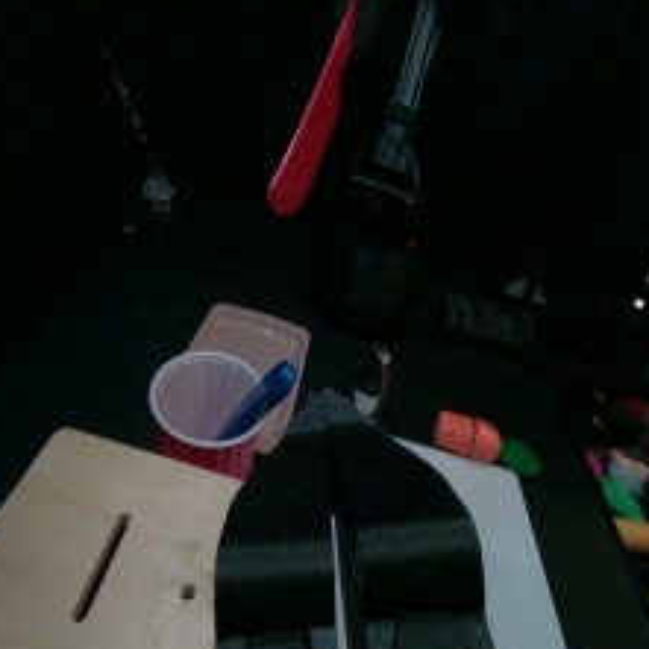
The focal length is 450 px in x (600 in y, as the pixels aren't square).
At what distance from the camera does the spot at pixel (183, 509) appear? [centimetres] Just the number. 29.5
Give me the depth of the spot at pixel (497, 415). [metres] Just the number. 0.651
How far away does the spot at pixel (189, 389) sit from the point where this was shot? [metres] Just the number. 0.418
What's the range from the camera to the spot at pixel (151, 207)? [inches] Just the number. 36.4
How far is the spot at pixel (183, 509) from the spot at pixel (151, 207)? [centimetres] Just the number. 73.3
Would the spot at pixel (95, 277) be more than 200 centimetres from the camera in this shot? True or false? False.
